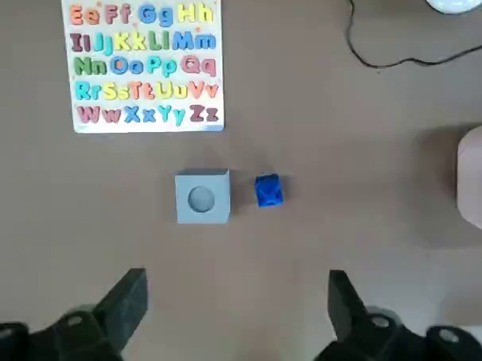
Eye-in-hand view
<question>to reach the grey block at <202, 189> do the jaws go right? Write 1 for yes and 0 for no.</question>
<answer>0</answer>
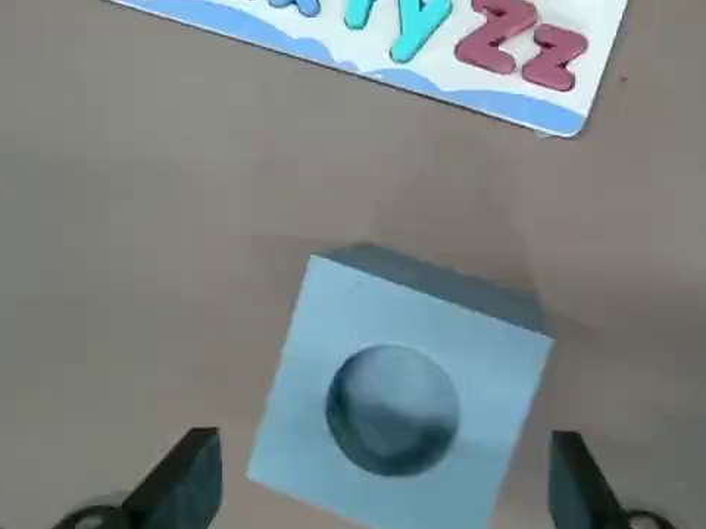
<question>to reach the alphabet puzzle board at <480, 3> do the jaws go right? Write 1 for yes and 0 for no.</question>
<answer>1</answer>
